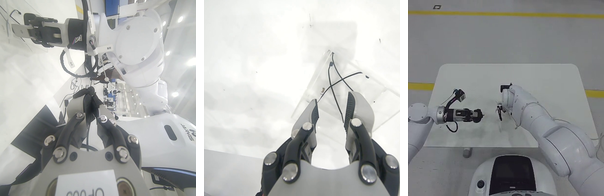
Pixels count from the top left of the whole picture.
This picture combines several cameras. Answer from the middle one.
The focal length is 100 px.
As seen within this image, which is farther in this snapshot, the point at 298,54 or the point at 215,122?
the point at 215,122

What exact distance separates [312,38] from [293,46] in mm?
27

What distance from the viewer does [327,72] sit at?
132mm

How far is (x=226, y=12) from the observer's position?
0.148 meters

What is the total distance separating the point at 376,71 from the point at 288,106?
14.4 cm

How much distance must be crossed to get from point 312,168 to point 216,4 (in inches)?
7.78

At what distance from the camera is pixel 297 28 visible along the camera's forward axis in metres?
0.123

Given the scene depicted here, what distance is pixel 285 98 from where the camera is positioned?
7.06 inches

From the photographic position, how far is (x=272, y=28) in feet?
0.442

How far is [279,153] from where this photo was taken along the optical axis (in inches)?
3.14

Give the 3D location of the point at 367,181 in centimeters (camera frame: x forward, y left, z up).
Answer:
(4.5, -3.4, -4.4)

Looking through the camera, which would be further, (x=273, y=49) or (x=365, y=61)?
(x=273, y=49)

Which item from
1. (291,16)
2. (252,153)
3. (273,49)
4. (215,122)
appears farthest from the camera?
(252,153)

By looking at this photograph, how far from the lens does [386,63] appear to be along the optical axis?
0.324 ft

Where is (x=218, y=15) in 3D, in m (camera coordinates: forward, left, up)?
(0.153, 0.092, 0.096)

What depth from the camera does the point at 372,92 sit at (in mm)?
120

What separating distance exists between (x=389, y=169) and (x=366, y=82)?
0.099 m
